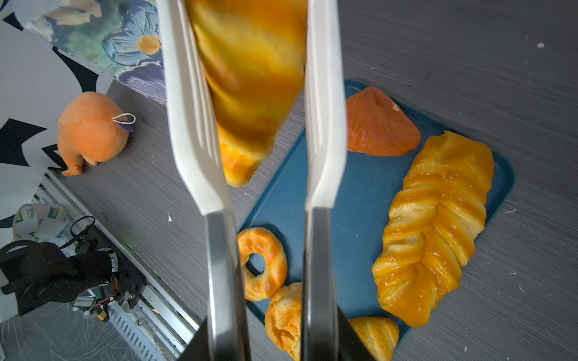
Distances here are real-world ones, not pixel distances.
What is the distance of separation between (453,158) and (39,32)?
39.3cm

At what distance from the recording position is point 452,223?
243mm

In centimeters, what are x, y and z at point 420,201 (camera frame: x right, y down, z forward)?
(18.1, 2.1, 25.2)

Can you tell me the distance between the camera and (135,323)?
393 millimetres

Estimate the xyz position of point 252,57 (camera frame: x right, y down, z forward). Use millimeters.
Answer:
(-10, -49, 85)

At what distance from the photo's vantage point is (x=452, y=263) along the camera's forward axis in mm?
236

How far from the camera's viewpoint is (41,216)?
440mm

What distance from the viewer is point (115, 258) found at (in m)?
0.412

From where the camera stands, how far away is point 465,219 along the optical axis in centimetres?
24.0

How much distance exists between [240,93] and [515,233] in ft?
1.222

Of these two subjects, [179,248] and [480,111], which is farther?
[179,248]

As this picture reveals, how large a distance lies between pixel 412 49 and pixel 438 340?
390 millimetres

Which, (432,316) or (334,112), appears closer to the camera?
(334,112)

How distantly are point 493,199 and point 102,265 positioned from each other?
0.646 meters

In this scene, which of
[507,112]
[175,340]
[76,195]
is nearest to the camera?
[507,112]

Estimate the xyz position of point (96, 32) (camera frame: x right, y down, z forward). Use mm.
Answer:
(-133, -105, 150)

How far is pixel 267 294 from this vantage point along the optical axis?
0.304 metres

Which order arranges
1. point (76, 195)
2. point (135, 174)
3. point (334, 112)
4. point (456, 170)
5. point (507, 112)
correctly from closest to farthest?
point (334, 112)
point (456, 170)
point (507, 112)
point (135, 174)
point (76, 195)

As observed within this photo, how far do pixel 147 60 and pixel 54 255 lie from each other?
1.148 feet

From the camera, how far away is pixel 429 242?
0.824 ft

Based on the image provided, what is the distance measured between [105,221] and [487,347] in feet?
2.251

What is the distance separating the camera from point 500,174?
0.262 metres

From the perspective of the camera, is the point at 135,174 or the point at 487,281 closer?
the point at 487,281
